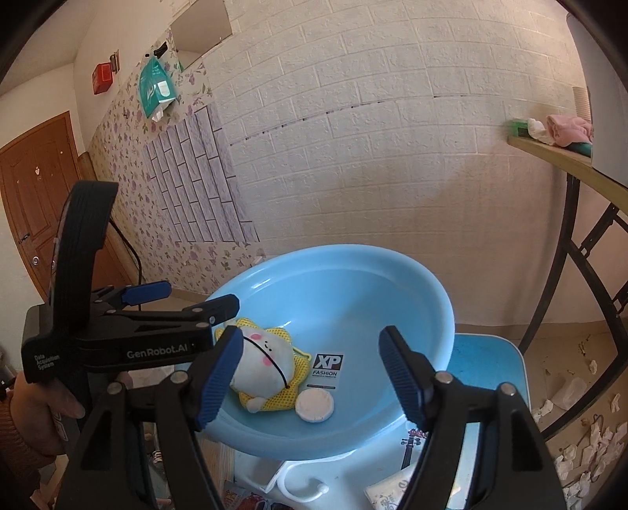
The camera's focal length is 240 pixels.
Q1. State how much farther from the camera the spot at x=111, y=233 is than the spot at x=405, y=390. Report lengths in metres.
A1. 1.493m

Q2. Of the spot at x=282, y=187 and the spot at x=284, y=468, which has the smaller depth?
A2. the spot at x=284, y=468

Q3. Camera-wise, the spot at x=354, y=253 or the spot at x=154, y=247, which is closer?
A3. the spot at x=354, y=253

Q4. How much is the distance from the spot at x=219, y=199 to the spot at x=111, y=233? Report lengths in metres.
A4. 1.529m

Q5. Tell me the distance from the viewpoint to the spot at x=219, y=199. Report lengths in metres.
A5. 0.915m

